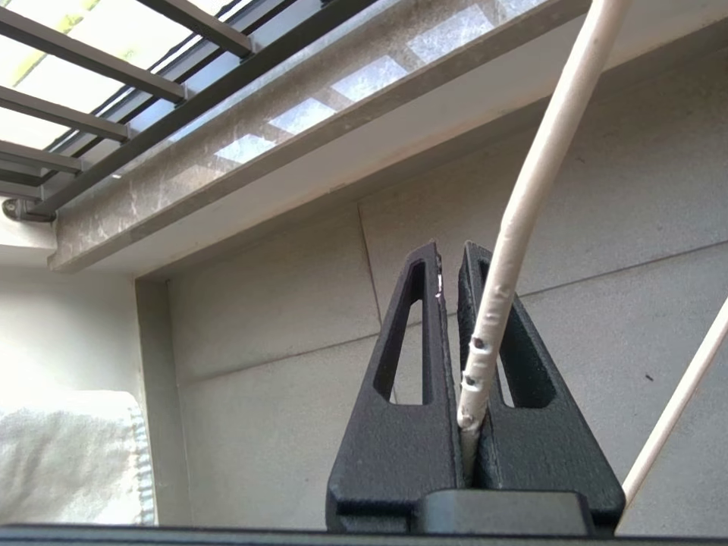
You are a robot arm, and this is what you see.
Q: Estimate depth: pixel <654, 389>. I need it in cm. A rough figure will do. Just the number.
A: 63
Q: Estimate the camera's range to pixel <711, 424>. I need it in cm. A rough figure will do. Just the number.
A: 58
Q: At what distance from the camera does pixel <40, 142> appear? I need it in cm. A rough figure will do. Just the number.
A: 81
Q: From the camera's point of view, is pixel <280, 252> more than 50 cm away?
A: yes
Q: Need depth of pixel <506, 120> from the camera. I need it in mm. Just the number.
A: 700
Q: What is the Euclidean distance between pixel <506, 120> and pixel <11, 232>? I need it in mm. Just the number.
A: 858
